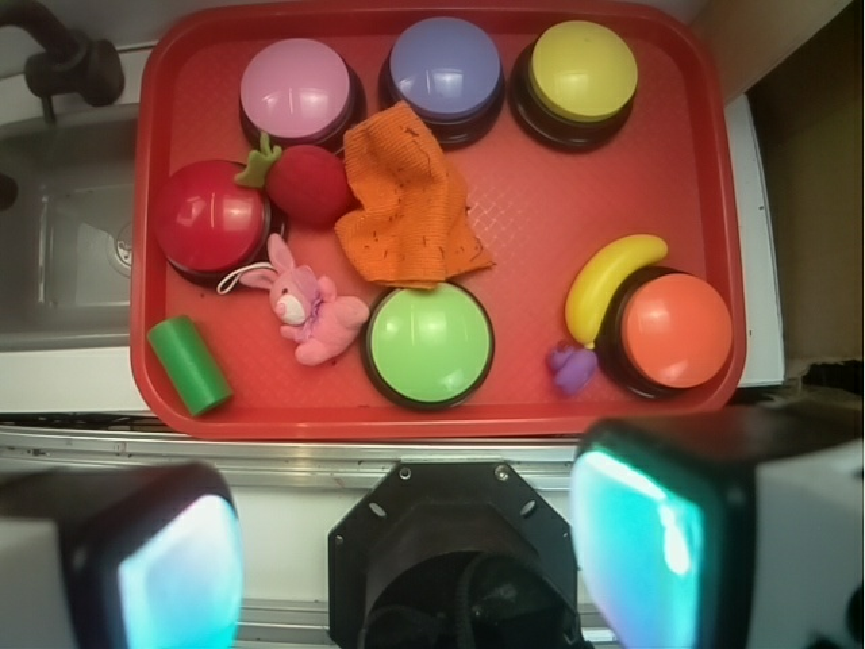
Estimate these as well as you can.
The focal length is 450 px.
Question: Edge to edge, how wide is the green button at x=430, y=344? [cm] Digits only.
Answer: 7.9

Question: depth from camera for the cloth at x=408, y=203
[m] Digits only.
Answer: 0.254

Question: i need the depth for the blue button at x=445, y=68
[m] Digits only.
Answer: 0.268

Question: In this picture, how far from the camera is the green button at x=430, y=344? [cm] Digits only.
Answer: 26.1

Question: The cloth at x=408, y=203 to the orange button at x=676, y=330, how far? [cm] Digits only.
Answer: 17.5

